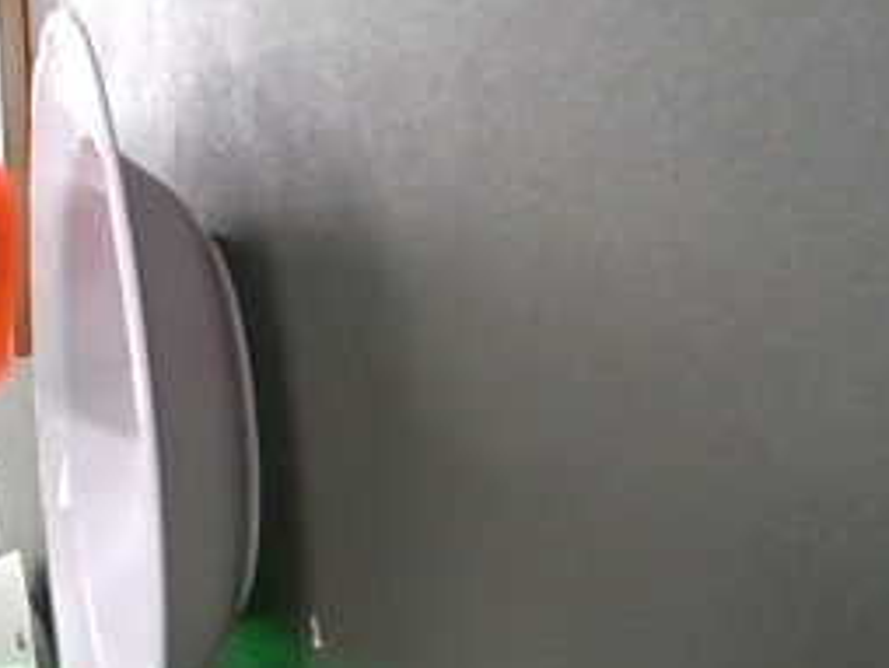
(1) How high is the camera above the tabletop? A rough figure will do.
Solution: 3 inches
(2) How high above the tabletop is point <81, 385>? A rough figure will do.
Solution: 1 inch
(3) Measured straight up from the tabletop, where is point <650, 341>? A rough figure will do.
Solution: 0 inches
